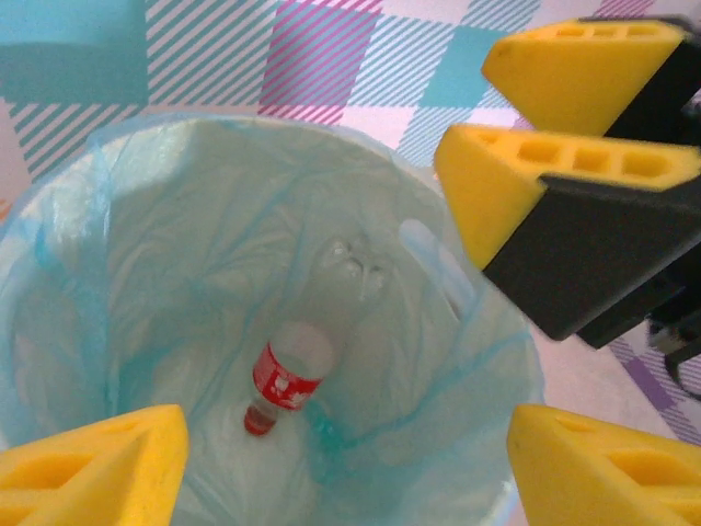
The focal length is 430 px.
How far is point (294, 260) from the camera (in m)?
0.379
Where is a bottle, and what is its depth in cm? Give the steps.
Location: (346, 284)
Endpoints: (284, 320), (339, 356)
Apparent span = sqrt((339 - 284)**2 + (356 - 320)**2) = 66 px
Actual span ~ 6.2 cm
Distance = focal length * actual span / apparent span = 430 * 6.2 / 66 = 40.4 cm
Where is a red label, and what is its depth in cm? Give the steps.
Location: (283, 388)
Endpoints: (256, 363), (306, 398)
Apparent span = sqrt((306 - 256)**2 + (398 - 363)**2) = 61 px
Actual span ~ 5.5 cm
Distance = focal length * actual span / apparent span = 430 * 5.5 / 61 = 38.8 cm
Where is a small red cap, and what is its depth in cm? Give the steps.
Location: (256, 422)
Endpoints: (245, 415), (269, 431)
Apparent span = sqrt((269 - 245)**2 + (431 - 415)**2) = 29 px
Actual span ~ 2.9 cm
Distance = focal length * actual span / apparent span = 430 * 2.9 / 29 = 43.0 cm
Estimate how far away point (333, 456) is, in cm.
44.7
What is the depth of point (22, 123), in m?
0.295
